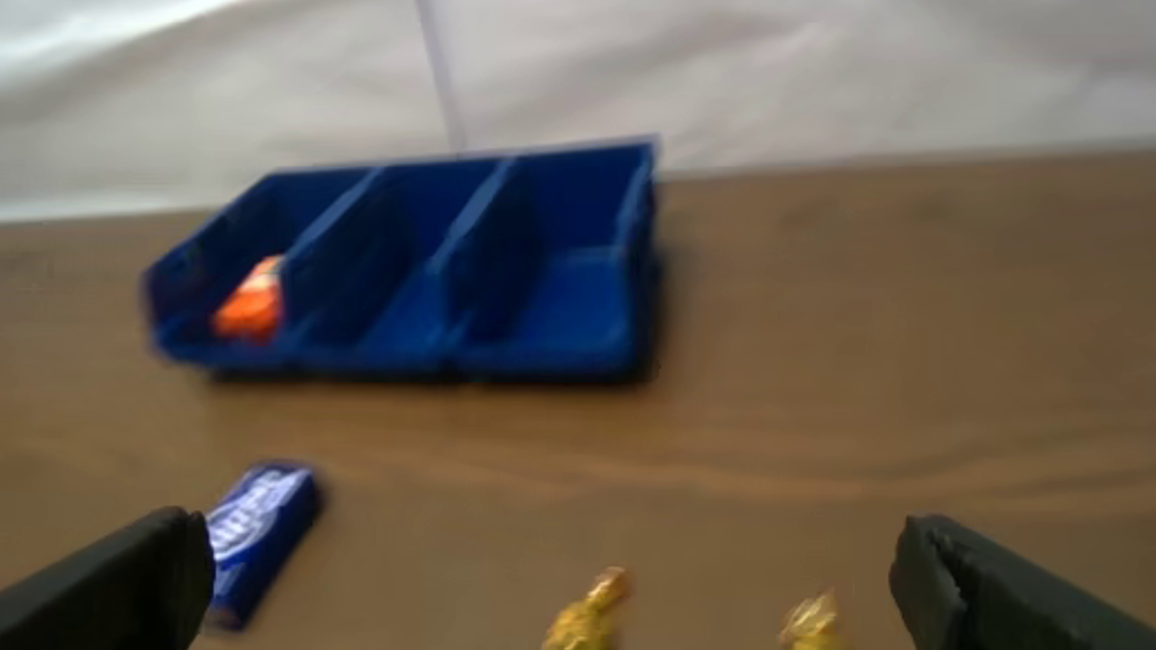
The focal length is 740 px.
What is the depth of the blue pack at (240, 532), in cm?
32.7
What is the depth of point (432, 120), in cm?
60.9
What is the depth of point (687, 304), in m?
0.448
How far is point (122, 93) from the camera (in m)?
0.680
